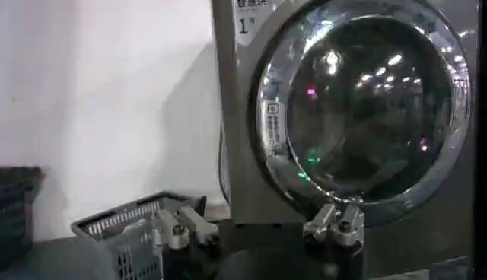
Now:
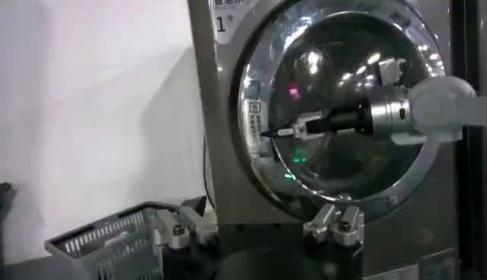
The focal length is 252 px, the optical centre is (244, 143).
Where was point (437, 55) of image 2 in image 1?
[461, 57]
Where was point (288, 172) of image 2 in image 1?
[301, 171]
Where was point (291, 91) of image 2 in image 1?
[309, 92]
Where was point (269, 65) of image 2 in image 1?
[289, 67]
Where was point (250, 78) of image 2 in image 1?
[270, 79]
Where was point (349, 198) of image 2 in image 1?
[361, 201]
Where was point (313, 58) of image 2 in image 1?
[333, 59]
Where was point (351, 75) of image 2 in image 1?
[370, 77]
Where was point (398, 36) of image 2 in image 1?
[420, 39]
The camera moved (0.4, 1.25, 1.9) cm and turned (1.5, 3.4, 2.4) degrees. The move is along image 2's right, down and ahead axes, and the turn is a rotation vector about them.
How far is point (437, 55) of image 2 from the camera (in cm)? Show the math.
Match in image 1: (461, 57)
Lens distortion: small
Without the rotation = (461, 57) rotated by (-1.5, -3.4, -2.4) degrees = (431, 60)
Disparity in x = 431 - 437 = -6 px, too small to triangulate
Estimated depth: about 60.8 cm
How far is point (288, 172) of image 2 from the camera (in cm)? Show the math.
Match in image 1: (301, 171)
Lens distortion: small
Without the rotation = (301, 171) rotated by (-1.5, -3.4, -2.4) degrees = (287, 175)
Disparity in y = 175 - 172 = 3 px, too small to triangulate
Estimated depth: about 57.6 cm
